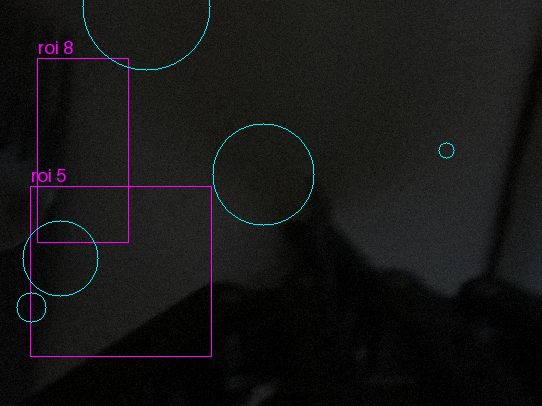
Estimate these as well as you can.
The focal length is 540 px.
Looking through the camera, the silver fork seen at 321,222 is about 158 mm away.
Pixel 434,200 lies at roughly 163 mm from the camera.
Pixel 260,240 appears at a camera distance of 169 mm.
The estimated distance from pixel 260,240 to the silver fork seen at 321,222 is 22 mm.
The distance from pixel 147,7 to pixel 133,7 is 4 mm.
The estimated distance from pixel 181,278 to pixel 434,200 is 81 mm.
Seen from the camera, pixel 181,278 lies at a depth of 174 mm.
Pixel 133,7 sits 156 mm from the camera.
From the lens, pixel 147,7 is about 156 mm away.
